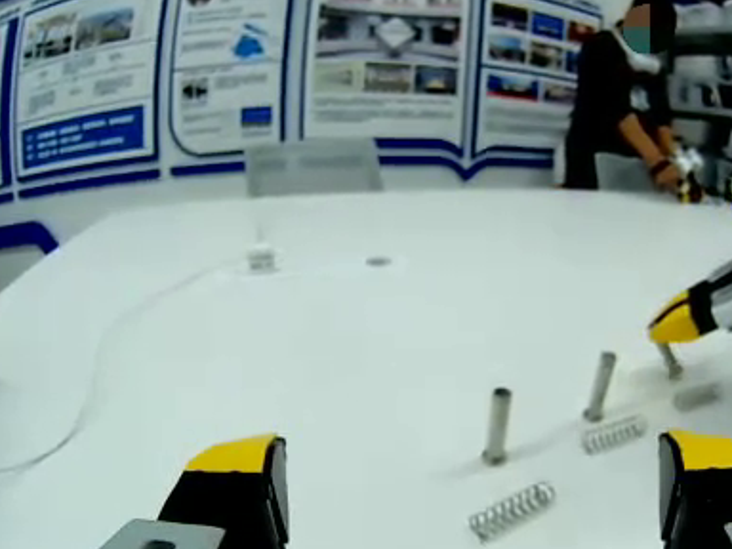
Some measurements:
Q1. Now find how far the surface at (x=222, y=115) is from the surface at (x=624, y=353). Give it in metres.
A1. 2.21 meters

Q2. Guess how far the surface at (x=443, y=424) is from the lens. Give it in metres.
A2. 0.28 meters

Q3. between the surface at (x=506, y=46) and the surface at (x=624, y=353) which is further from camera
A3. The surface at (x=506, y=46)

Q4. What's the distance from my viewpoint to the surface at (x=410, y=142)? Give it in metres.
A4. 2.25 meters

Q5. From the surface at (x=208, y=60), how far is the surface at (x=506, y=46)? Give it in metres.
A5. 1.76 meters

Q6. Please tell me the depth of the surface at (x=222, y=115) as seen from the camera. Give it in metres.
A6. 2.02 meters

Q7. Depth estimate for the surface at (x=208, y=60), please. Give it in metres.
A7. 1.88 meters

Q8. Less than 0.1 meters from the camera: is that where the surface at (x=397, y=374) is?
A8. No

